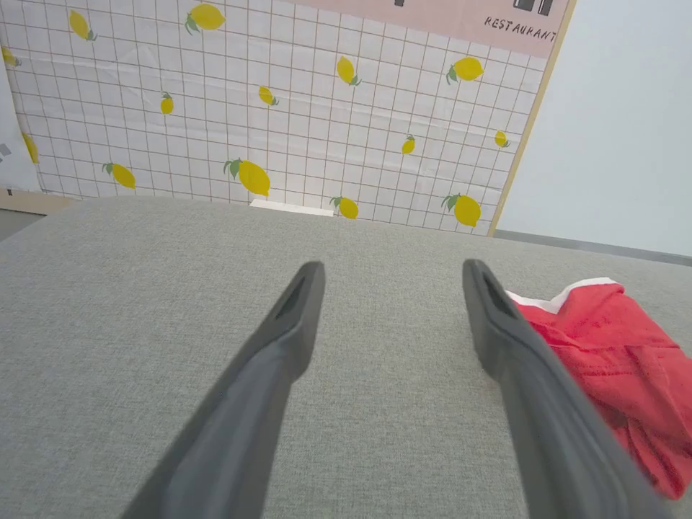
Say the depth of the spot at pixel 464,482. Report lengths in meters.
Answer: 0.19m.
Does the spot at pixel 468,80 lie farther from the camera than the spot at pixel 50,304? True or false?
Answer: True.
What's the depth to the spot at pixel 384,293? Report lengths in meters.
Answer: 0.31m.
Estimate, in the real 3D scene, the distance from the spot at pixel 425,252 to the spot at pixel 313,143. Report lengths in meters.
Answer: 0.58m.
